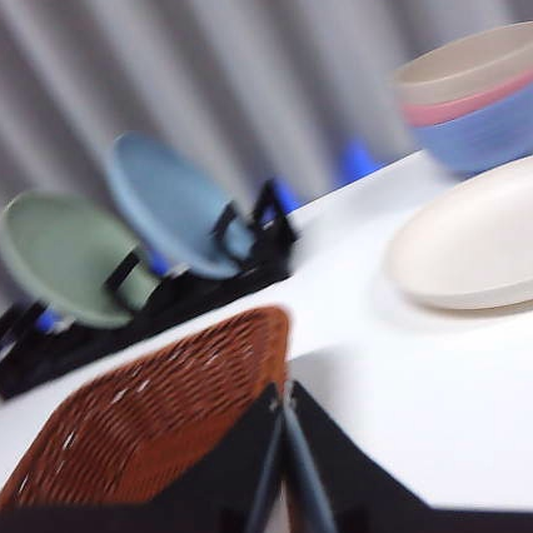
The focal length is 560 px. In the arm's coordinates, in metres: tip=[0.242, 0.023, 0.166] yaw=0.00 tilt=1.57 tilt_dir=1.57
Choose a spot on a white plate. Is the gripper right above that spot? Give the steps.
White plate: pixel (531, 224)
Spot straight below the gripper: below the image
Gap right in the image: about 0.156 m
Gap up in the image: about 0.318 m
Image right, in the arm's axes = (cos(yaw), sin(yaw)) = (cos(0.00), sin(0.00)) = (1.000, 0.000)
Image up, in the arm's axes = (-sin(yaw), cos(yaw)) = (0.000, 1.000)
Move = gap right * image right + gap up * image up = 0.156 * (1.000, 0.000) + 0.318 * (0.000, 1.000) = (0.156, 0.318) m
Target = tip + move = (0.242, 0.023) + (0.156, 0.318) = (0.398, 0.341) m
Distance to move = sqrt(0.156^2 + 0.318^2) = 0.354 m
Lined up (within 0.02 m)? 0.354 >= 0.02, so no
